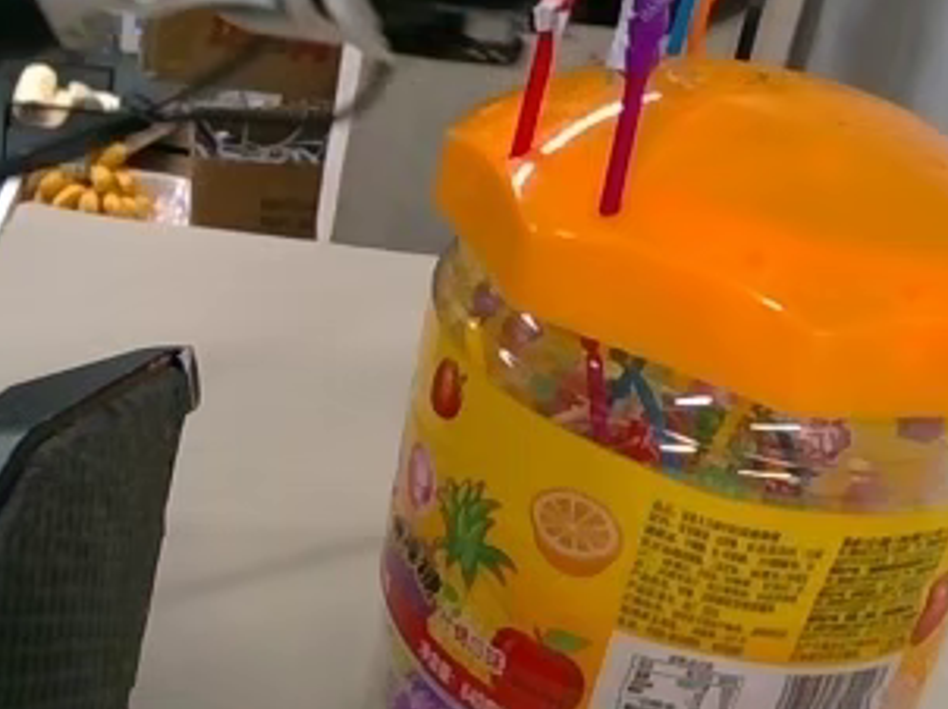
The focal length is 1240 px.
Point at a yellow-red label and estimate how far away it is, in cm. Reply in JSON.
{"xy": [673, 638], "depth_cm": 24.7}
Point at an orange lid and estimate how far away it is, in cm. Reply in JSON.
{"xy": [814, 255], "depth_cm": 23.1}
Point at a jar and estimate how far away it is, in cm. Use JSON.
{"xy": [707, 456], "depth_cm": 23.3}
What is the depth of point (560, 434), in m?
0.241
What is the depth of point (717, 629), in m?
0.246
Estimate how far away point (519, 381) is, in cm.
24.7
